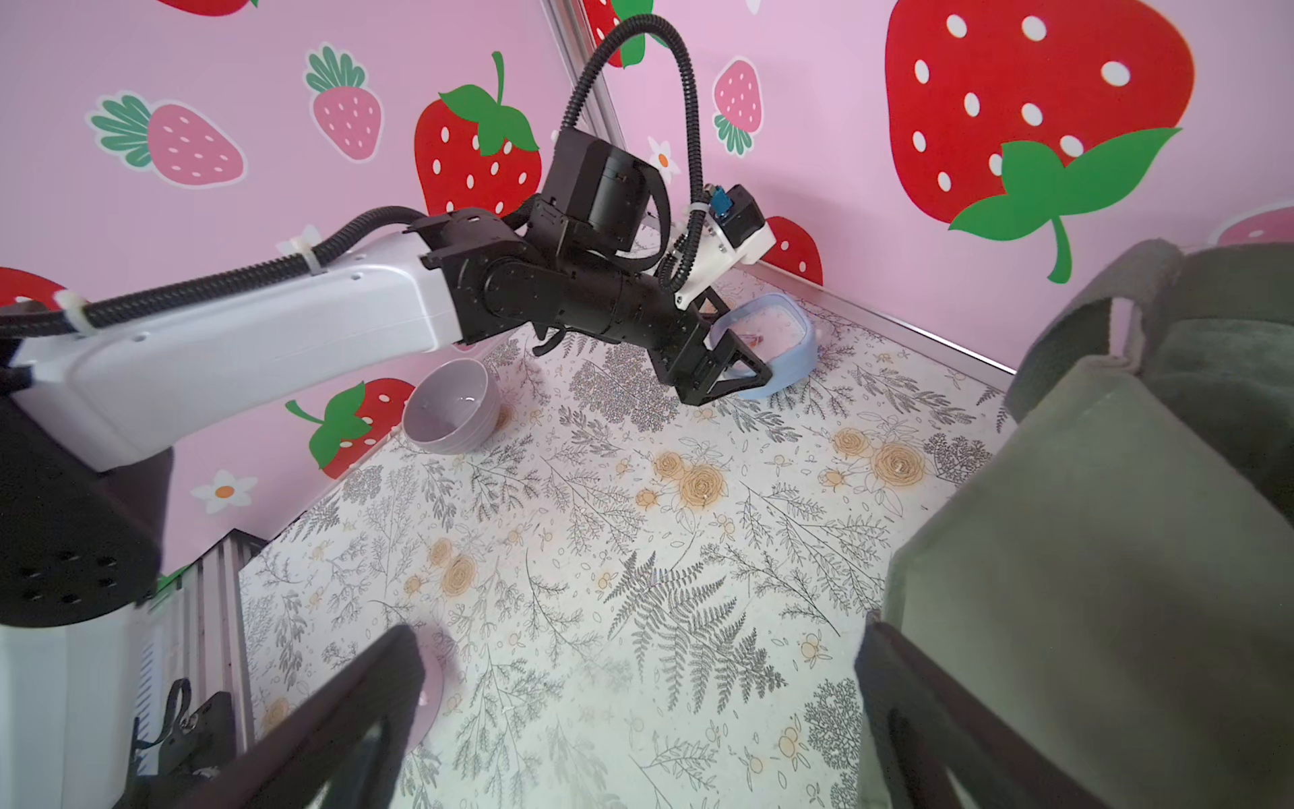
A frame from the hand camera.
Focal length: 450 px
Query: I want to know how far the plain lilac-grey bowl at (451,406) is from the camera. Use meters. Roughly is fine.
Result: About 0.57 meters
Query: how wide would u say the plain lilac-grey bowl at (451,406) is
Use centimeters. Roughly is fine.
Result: About 12 centimeters
